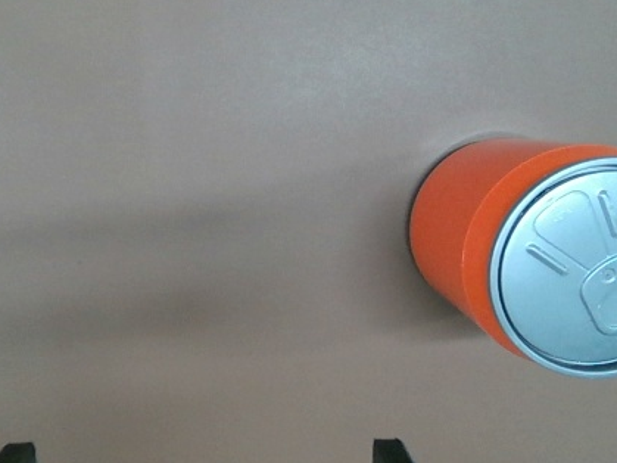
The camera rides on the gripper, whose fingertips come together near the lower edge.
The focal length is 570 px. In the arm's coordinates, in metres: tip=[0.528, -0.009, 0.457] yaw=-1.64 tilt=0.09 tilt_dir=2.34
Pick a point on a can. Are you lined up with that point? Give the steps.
Can: at (572, 249)
Where the gripper would land: (255, 218)
Gap right in the picture ≈ 0.232 m
Gap up in the picture ≈ 0.005 m (measured parallel to the ground, though from here the point appears below the landing spot)
Picture right, in the arm's axes = (cos(yaw), sin(yaw)) = (cos(-1.64), sin(-1.64)) = (-0.069, -0.998)
Picture up, in the arm's axes = (-sin(yaw), cos(yaw)) = (0.998, -0.069)
Move = gap right × picture right + gap up × picture up = 0.232 × (-0.069, -0.998) + 0.005 × (0.998, -0.069) = (-0.011, -0.232) m
Goal = tip + move = (0.528, -0.009) + (-0.011, -0.232) = (0.517, -0.241) m
Length of the move = √((-0.011)² + (-0.232)²) = 0.232 m
Lined up (within 0.02 m)? 0.232 ≥ 0.02, so no
